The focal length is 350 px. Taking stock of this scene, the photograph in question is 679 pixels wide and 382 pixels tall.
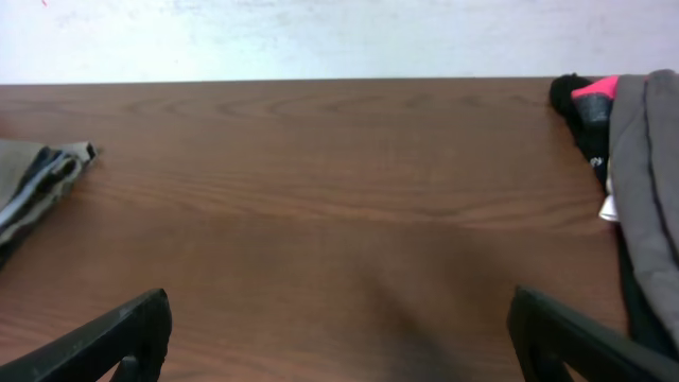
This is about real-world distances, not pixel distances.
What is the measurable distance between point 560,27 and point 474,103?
175 millimetres

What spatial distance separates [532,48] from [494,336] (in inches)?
19.26

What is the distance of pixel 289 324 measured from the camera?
0.316m

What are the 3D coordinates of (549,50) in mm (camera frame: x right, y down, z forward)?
(350, -229, 561)

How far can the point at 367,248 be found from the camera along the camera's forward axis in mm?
368

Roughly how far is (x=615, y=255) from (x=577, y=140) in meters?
0.187

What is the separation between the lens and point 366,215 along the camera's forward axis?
402mm

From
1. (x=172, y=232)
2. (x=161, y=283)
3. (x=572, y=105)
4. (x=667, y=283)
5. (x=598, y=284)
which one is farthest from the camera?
(x=572, y=105)

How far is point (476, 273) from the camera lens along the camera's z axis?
1.099ft

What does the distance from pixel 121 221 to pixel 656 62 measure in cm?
83.0

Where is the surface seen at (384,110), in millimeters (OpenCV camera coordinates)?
(79, -128, 560)

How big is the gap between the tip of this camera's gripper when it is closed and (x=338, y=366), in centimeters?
22.1

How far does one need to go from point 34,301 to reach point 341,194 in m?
0.350

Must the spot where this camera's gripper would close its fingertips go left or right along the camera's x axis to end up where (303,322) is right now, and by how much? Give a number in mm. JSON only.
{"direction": "left", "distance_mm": 30}

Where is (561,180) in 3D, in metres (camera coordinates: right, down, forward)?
(0.272, -0.010, 0.412)

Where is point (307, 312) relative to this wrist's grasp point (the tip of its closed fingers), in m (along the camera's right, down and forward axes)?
(-0.027, 0.081, 0.227)

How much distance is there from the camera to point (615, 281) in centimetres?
31.5

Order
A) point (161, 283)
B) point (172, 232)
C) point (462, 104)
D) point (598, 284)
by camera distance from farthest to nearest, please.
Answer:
point (462, 104)
point (172, 232)
point (161, 283)
point (598, 284)

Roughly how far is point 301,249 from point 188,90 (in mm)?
481

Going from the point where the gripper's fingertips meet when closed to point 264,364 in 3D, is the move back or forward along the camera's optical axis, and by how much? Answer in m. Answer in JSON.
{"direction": "forward", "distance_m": 0.198}

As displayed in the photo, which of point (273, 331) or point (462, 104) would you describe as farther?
point (462, 104)

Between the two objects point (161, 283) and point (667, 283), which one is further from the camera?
point (161, 283)

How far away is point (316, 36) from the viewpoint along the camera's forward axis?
611 mm

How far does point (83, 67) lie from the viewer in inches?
29.21

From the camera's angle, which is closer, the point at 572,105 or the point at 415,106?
the point at 572,105

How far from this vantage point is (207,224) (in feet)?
1.364

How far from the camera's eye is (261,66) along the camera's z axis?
0.668m
